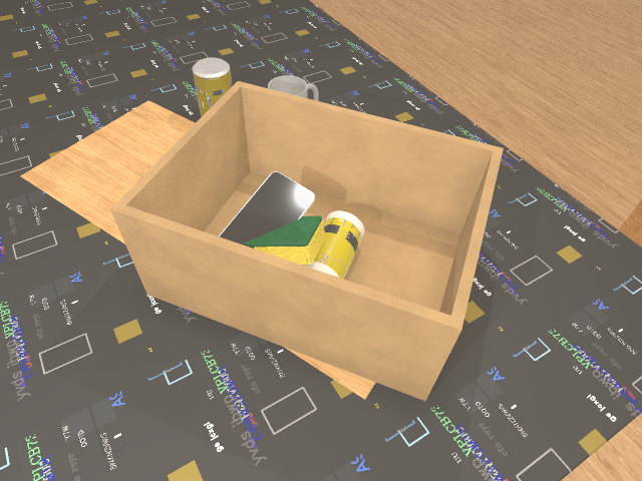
(1) What depth would a depth sensor at the camera report for pixel <108, 245>? Answer in millimeters.
Solution: 716
(2) What is the distance between the camera and pixel <601, 91>? Answer in millimeters.
Solution: 2190
(3) Find the real distance, not the image one, between pixel <293, 89> and pixel <108, 245>. Answer in millimeters.
Solution: 426
